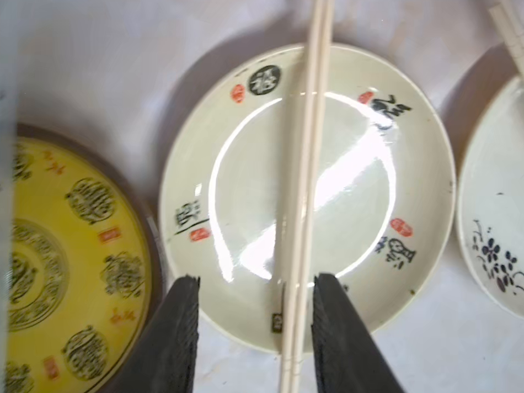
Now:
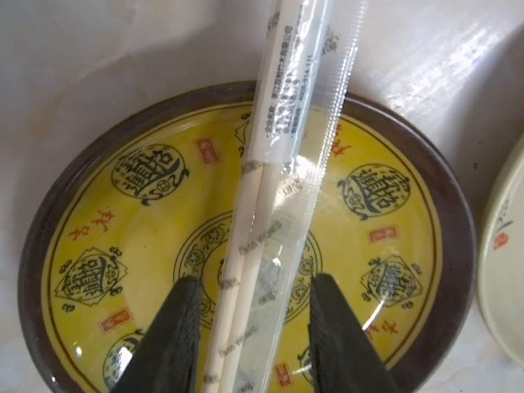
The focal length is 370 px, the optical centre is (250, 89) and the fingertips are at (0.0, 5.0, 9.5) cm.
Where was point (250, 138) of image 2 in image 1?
out of view
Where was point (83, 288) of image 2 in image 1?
out of view
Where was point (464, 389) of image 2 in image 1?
[227, 382]
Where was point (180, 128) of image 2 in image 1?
out of view
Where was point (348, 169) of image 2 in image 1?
[70, 184]
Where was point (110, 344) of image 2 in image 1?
out of view
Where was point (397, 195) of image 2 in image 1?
[109, 201]
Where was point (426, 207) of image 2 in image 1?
[127, 208]
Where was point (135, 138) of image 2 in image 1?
out of view
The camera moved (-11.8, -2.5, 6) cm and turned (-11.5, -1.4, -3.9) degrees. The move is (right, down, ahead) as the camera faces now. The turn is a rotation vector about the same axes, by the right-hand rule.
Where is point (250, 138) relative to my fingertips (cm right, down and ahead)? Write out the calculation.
In image 1: out of view, so can't triangulate
Estimated depth ≈ 10.0 cm
Right of the camera = (x - centre x) · depth / focal length = (250 - 250) · 10.0 / 370 = 0.0 cm
Down from the camera = (y - centre y) · depth / focal length = (138 - 89) · 10.0 / 370 = 1.3 cm
Offset = (right, down, depth) - fingertips = (0.0, 1.3, 10.0) - (0.0, 5.0, 9.5) = (0.0, -3.7, 0.5) cm
Between the fingers? no
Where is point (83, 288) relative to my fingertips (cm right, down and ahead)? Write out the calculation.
In image 1: out of view, so can't triangulate
Estimated depth ≈ 12.6 cm
Right of the camera ≈ -5.7 cm
Down from the camera ≈ 6.3 cm
Offset = (right, down, depth) - fingertips = (-5.7, 6.3, 12.6) - (0.0, 5.0, 9.5) = (-5.7, 1.3, 3.1) cm
Between the fingers? no
